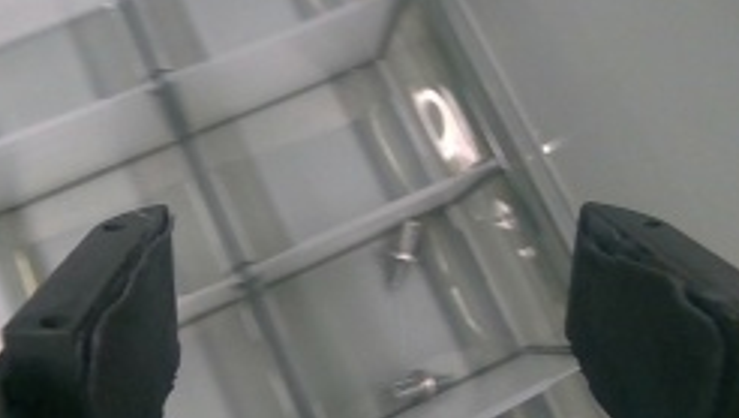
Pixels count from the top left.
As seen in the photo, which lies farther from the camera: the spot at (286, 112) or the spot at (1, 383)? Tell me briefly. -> Farther: the spot at (286, 112)
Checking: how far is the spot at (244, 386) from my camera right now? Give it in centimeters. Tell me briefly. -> Depth: 17.3 cm.
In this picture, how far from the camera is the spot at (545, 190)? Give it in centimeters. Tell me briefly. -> Its depth is about 18.8 cm.
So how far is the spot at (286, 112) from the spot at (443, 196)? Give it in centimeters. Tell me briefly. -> Close to 5.4 cm.
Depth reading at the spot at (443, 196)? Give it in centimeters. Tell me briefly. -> Roughly 16.6 cm.
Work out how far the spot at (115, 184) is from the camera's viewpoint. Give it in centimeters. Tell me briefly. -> Estimated at 17.8 cm.
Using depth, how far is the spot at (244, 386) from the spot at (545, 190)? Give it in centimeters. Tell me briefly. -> Roughly 9.9 cm.
